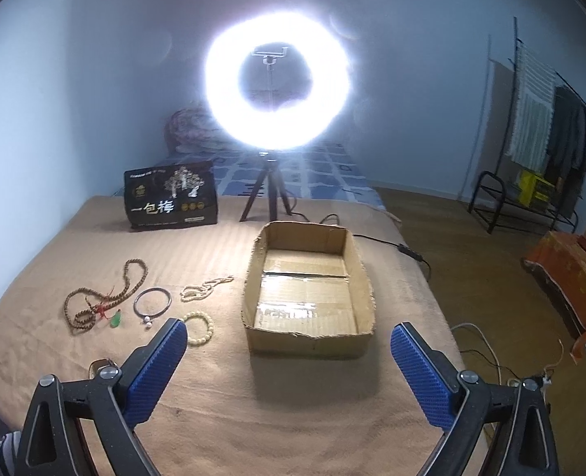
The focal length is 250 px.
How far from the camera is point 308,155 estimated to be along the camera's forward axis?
1273mm

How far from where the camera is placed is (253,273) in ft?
1.305

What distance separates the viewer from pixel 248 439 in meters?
0.217

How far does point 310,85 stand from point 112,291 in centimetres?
54.3

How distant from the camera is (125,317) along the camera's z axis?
13.32 inches

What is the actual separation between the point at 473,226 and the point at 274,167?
1.653m

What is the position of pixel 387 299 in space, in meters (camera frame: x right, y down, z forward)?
(0.171, 0.109, 0.423)

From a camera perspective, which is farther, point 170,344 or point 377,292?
point 377,292

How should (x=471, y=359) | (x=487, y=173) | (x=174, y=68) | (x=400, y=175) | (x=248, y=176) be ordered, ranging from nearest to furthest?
1. (x=471, y=359)
2. (x=248, y=176)
3. (x=174, y=68)
4. (x=487, y=173)
5. (x=400, y=175)

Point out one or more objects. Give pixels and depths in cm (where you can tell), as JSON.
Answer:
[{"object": "cream bead bracelet", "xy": [201, 328]}, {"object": "necklace", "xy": [120, 290]}, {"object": "clothes rack", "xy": [497, 200], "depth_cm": 134.9}, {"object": "open cardboard box", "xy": [256, 273], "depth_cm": 41.7}]

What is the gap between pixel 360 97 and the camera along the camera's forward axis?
1542 mm

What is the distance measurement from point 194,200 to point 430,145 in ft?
6.065

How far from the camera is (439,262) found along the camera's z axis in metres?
1.132

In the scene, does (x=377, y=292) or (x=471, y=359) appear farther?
(x=471, y=359)

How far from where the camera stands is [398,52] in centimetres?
131.4

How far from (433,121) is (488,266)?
1149 mm

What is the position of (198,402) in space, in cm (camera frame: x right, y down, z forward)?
(-11.6, 20.2, 24.8)

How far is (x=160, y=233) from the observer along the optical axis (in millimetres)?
556
